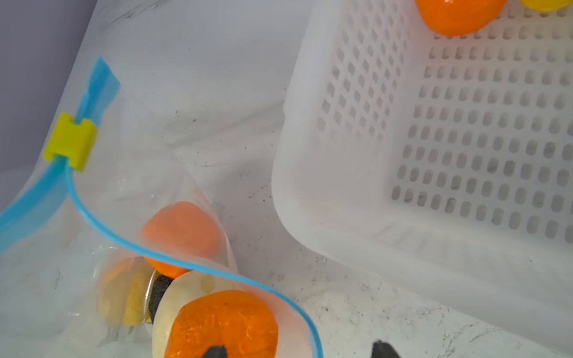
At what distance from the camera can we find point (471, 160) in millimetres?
206

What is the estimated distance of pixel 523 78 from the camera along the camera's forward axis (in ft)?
0.670

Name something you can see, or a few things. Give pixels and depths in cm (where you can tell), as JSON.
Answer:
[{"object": "white basket", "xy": [312, 143], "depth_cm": 16.8}, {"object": "zip-top bag", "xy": [18, 323]}]

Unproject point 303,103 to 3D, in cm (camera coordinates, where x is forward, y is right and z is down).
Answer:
(16.7, 1.0, -4.0)

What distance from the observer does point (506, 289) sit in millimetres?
105

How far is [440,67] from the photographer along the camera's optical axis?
233 millimetres

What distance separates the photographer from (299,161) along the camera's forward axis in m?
0.161

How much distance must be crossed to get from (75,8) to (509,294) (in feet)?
2.320

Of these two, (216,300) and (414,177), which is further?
(414,177)

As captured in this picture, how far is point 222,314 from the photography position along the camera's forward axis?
153 mm

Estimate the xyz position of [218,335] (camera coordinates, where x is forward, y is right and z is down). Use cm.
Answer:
(14.8, -3.5, 7.5)

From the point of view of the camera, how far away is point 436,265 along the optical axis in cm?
11.7

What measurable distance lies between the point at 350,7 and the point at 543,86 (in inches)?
5.62

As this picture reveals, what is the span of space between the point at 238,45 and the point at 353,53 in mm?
202

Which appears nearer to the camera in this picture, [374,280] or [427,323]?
[427,323]

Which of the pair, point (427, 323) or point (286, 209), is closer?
point (286, 209)

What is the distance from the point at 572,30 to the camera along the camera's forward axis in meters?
0.198

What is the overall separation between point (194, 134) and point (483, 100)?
0.287m
